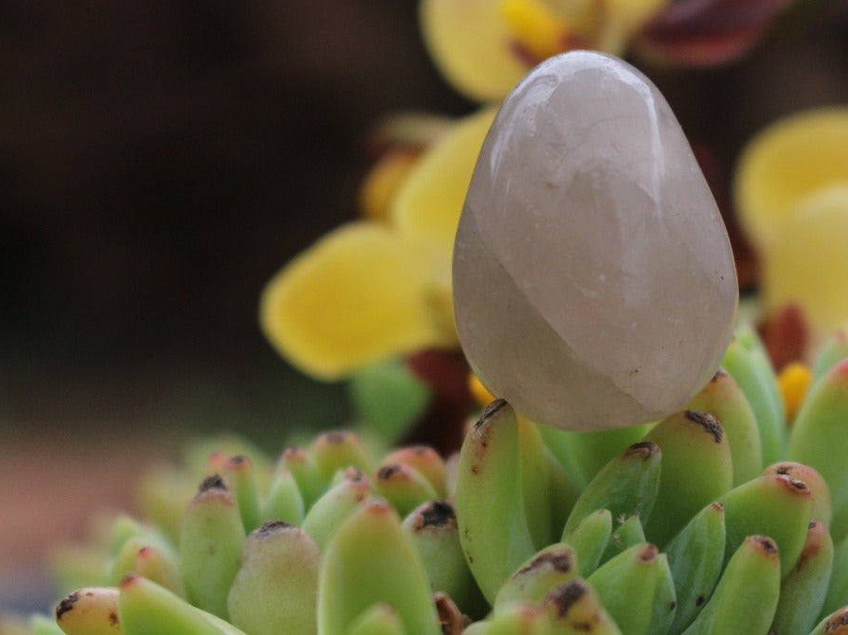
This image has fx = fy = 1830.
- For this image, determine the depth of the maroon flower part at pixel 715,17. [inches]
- About 5.7 in.
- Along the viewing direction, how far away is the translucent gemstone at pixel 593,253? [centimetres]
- The camera is 10.3 cm from the translucent gemstone at pixel 593,253.
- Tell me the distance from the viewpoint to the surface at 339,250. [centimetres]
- 14.4 cm or so.
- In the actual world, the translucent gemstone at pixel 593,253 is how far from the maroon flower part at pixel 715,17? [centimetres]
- It comes to 4.8 cm.
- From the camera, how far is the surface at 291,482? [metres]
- That's 0.116 m.
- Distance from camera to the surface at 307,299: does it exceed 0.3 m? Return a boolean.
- False
